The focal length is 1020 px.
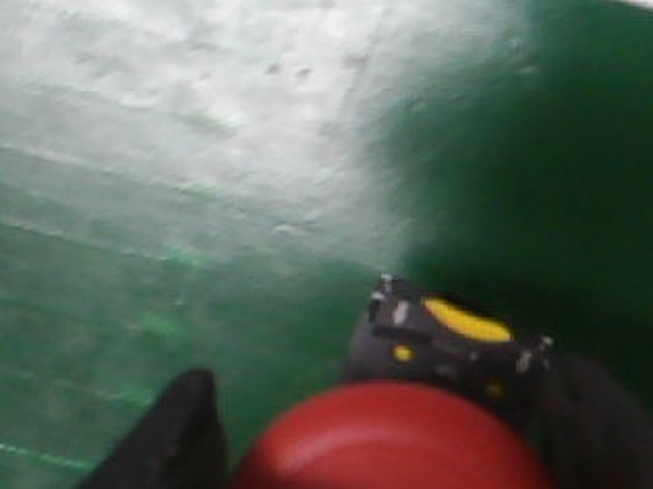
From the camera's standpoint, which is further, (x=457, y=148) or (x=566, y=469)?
(x=457, y=148)

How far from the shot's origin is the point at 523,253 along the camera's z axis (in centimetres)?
20.0

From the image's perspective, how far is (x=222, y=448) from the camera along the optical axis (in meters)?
0.108

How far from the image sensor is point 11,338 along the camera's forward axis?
21.4cm

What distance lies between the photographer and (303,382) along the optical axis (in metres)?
0.209

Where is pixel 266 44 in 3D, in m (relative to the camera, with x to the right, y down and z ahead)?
(-0.012, -0.040, 0.201)

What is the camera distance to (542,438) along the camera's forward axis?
0.114 meters

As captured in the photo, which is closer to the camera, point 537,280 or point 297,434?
point 297,434

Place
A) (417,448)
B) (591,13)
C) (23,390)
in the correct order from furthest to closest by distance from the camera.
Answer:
(23,390), (591,13), (417,448)

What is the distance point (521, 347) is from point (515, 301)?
88mm

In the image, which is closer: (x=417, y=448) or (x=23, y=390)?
(x=417, y=448)

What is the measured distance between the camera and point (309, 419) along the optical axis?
0.109 metres

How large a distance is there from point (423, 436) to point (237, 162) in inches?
4.34

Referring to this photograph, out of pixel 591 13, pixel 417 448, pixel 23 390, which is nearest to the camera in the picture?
pixel 417 448

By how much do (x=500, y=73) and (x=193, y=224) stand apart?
0.068 metres

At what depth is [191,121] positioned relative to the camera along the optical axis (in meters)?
0.205

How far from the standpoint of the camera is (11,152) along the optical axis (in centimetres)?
21.0

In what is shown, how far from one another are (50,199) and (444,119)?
0.267 feet

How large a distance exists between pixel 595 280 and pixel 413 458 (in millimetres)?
106

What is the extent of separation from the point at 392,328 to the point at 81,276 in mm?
110

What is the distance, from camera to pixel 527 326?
0.202 m

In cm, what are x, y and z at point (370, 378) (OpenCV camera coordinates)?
(0.5, 1.5, 11.7)

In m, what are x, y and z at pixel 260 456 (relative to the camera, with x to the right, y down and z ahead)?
(-0.007, 0.022, 0.109)
